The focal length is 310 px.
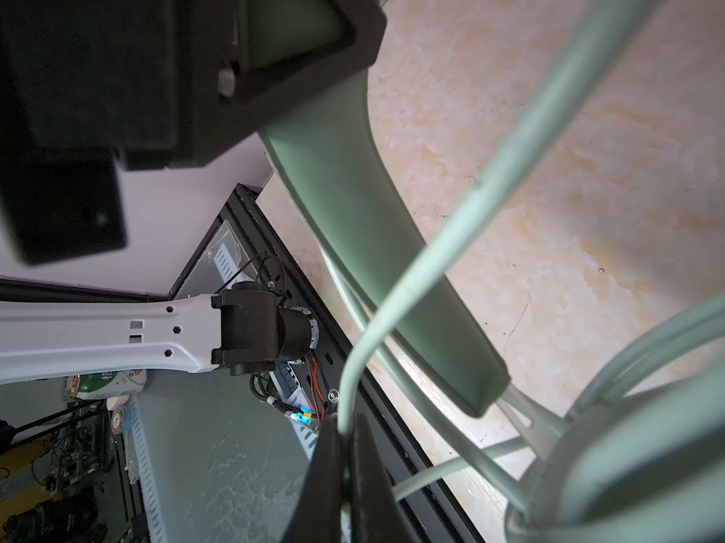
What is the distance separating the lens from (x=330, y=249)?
9.9 cm

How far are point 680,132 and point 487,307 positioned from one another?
20.2 centimetres

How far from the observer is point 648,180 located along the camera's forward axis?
26.8 cm

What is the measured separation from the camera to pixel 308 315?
0.411 metres

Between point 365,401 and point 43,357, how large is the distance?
290 mm

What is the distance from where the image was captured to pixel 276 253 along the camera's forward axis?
1.580ft

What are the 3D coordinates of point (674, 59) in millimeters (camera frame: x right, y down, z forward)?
(266, -171, 271)

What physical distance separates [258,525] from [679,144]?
1.938 ft

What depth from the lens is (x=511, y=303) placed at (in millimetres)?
305

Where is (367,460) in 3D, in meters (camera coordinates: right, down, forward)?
(0.001, 0.042, 0.075)

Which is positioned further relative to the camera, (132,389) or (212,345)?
(132,389)

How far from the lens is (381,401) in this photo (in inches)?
13.99

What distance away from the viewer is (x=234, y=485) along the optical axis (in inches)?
17.49

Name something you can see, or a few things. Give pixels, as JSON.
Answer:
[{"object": "pale cord", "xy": [464, 211]}, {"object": "ear cup", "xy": [675, 470]}]

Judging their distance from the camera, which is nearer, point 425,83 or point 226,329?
point 226,329

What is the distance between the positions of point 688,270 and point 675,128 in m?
0.112

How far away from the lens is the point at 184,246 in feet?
1.925

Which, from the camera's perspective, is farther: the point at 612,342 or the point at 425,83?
the point at 425,83
